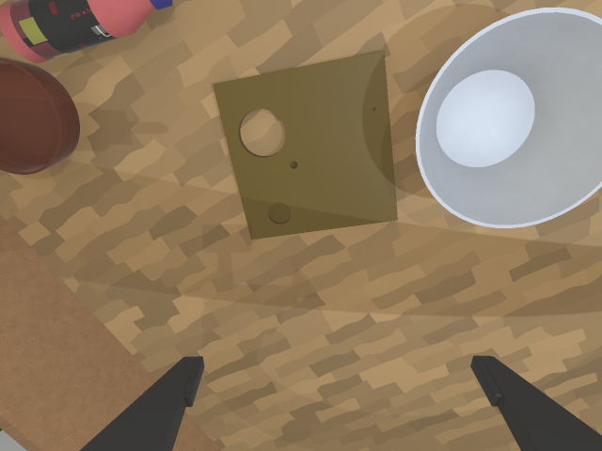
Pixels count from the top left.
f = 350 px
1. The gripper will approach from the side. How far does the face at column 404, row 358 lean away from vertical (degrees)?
90 degrees
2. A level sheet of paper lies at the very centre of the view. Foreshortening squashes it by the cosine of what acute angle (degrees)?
22 degrees
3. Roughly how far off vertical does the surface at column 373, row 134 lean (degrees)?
90 degrees
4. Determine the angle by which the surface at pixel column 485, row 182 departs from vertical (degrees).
26 degrees
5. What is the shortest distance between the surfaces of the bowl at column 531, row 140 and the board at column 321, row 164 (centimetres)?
4.0 cm
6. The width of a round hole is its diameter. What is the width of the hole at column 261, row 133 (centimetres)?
5.4 cm
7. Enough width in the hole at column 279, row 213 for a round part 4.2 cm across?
no
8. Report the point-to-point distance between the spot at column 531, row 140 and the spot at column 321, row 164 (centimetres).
22.6 cm
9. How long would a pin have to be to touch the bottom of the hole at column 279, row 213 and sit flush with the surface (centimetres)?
0.6 cm
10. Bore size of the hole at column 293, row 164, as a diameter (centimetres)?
0.9 cm
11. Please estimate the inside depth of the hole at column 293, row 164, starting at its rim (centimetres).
0.8 cm
